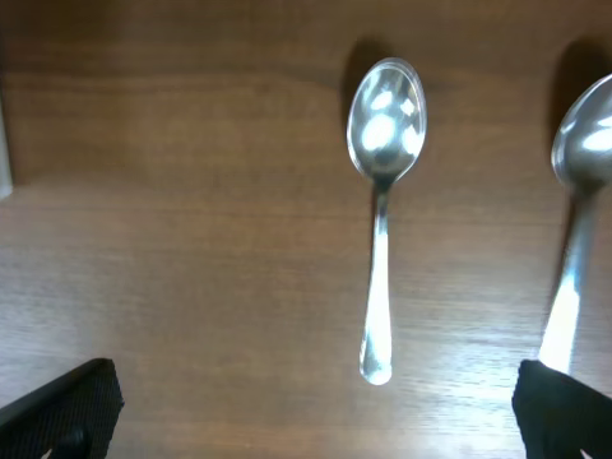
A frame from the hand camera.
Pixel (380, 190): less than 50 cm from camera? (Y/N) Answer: Y
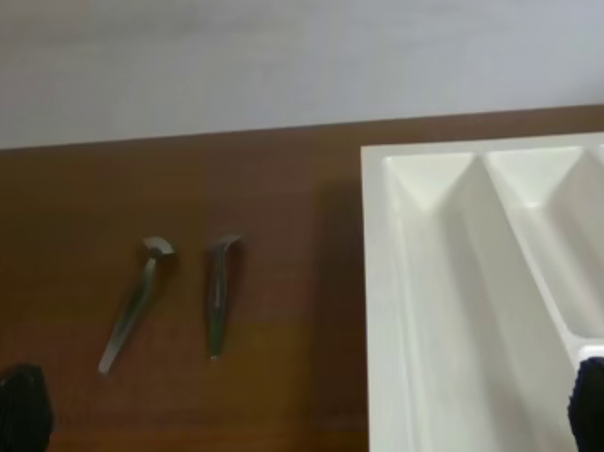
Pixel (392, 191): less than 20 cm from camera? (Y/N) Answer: N
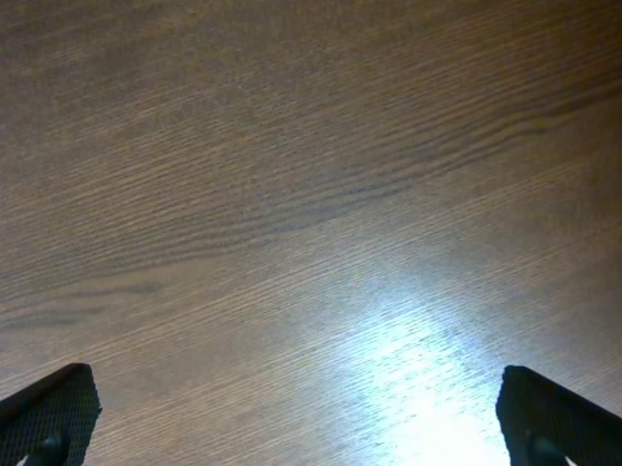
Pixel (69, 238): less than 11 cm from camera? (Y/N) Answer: N
